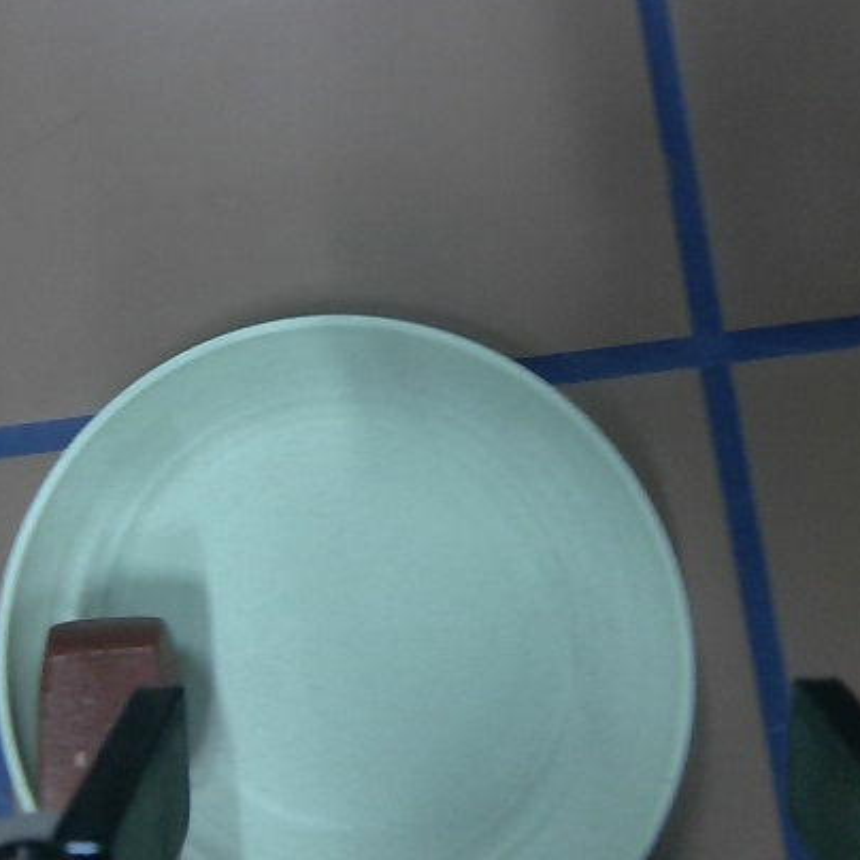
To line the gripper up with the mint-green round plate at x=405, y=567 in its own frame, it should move 1.2 centimetres left and 2.4 centimetres down.
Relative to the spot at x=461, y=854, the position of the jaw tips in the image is higher.
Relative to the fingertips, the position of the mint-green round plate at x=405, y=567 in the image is higher.
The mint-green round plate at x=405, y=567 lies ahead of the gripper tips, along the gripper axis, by 14.2 centimetres.
